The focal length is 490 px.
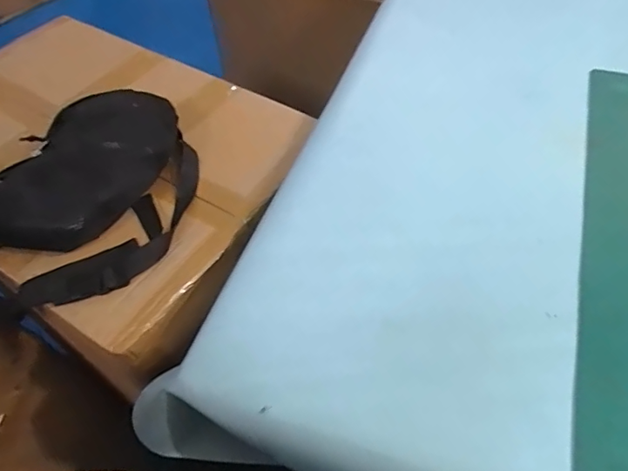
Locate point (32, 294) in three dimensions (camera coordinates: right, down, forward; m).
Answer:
(-0.311, 0.066, 0.557)

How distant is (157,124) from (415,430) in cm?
49.1

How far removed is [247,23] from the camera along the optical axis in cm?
145.2

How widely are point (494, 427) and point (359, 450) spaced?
4.48 inches

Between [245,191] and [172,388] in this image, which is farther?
[245,191]

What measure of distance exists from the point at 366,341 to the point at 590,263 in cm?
25.4

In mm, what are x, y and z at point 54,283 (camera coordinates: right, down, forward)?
(-289, 54, 560)

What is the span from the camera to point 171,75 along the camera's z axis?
0.78 m

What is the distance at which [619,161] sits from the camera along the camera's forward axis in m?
0.58

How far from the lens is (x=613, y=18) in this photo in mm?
757

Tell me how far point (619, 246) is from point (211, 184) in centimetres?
48.8

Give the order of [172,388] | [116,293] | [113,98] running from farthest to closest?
[113,98] > [116,293] > [172,388]

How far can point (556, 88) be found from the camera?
652 mm

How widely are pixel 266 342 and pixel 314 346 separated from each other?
4.6cm

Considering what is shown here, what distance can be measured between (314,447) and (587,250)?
347 millimetres

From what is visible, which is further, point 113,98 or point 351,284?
point 113,98

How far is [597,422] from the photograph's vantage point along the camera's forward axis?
1.304ft

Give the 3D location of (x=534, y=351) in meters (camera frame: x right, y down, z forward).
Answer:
(0.200, 0.106, 0.438)

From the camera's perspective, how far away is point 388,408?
0.42 meters

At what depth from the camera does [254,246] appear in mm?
525

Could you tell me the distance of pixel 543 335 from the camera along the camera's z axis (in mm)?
446

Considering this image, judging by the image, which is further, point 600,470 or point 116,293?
point 116,293

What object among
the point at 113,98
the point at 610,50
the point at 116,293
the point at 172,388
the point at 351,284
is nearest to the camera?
the point at 172,388
